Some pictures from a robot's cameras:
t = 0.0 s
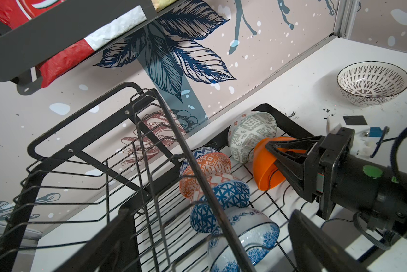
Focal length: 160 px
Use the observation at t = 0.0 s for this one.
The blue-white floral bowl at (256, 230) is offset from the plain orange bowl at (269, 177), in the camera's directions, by 1.7 inches left, 1.8 inches down and 2.7 inches back.
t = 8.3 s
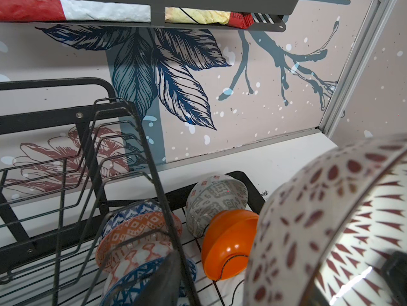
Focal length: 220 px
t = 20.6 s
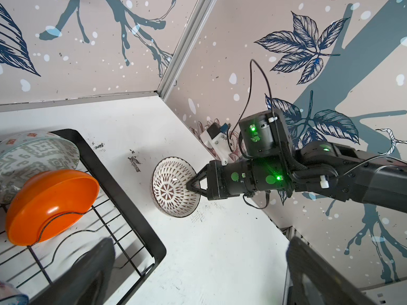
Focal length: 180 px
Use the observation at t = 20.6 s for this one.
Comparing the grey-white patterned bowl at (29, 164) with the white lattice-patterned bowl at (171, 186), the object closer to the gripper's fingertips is the white lattice-patterned bowl.
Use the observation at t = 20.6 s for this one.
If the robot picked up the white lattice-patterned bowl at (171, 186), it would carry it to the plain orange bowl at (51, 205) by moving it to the left in the frame.
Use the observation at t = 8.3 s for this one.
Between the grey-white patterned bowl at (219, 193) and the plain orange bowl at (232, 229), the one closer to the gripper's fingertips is the plain orange bowl.
